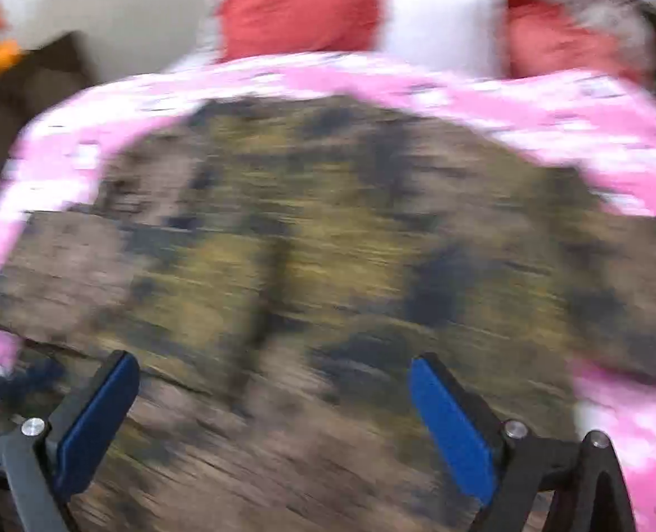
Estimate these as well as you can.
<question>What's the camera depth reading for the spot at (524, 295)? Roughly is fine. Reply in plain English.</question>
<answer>Around 17cm.</answer>
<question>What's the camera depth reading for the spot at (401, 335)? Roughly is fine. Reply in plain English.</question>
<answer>Around 17cm.</answer>
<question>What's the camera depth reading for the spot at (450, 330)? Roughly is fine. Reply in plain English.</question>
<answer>Around 17cm.</answer>
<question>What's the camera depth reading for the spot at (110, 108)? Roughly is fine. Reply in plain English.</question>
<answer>Around 30cm.</answer>
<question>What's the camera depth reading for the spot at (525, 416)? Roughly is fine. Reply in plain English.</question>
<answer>Around 14cm.</answer>
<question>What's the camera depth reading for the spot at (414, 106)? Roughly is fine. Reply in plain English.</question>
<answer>Around 28cm.</answer>
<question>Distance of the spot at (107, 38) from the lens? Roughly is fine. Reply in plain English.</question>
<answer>About 111cm from the camera.</answer>
